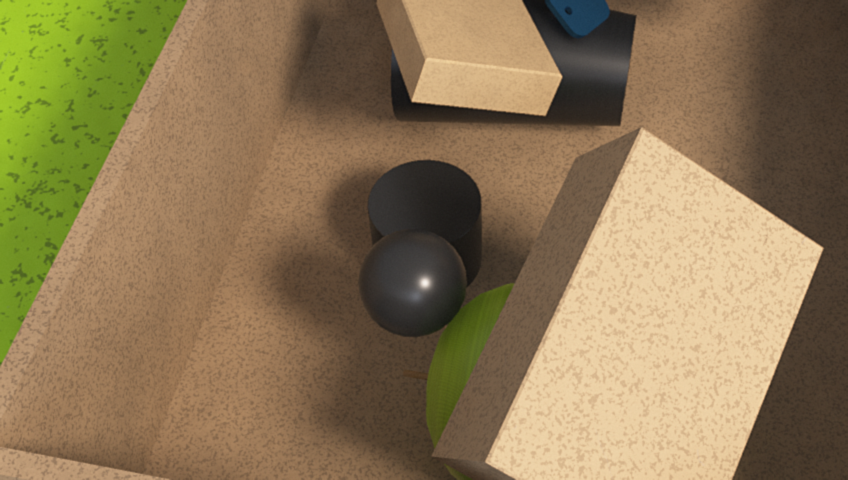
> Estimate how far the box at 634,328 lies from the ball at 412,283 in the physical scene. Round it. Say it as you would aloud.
Nine centimetres.
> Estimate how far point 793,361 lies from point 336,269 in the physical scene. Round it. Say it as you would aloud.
Twenty centimetres.
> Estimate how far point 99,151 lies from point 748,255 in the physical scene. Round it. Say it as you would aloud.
Thirty-four centimetres.
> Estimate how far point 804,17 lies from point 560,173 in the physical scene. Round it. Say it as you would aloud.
Seventeen centimetres.
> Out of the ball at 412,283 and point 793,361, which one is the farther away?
Point 793,361.
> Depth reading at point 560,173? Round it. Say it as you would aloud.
Fifty-three centimetres.
